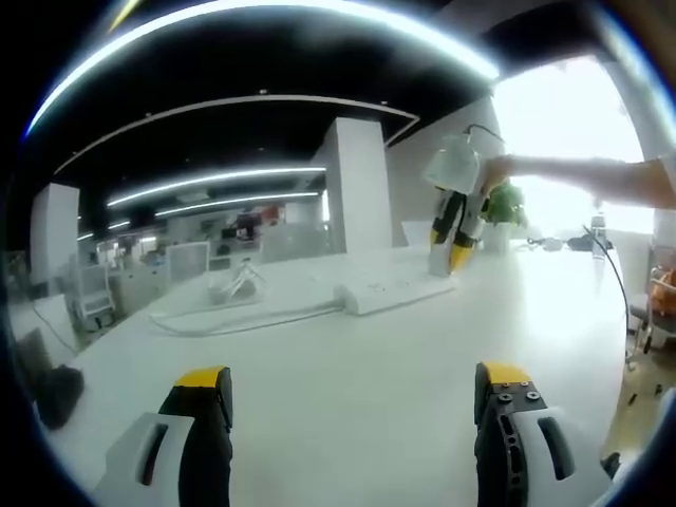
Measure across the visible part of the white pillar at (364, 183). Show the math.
Actual size ~ 92.8 cm
Edge pixels: (327, 187), (387, 181)
Apparent size = sqrt((387 - 327)**2 + (187 - 181)**2) = 60 px
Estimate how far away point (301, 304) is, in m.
0.335
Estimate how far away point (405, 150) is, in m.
2.874
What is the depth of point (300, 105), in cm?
249.3
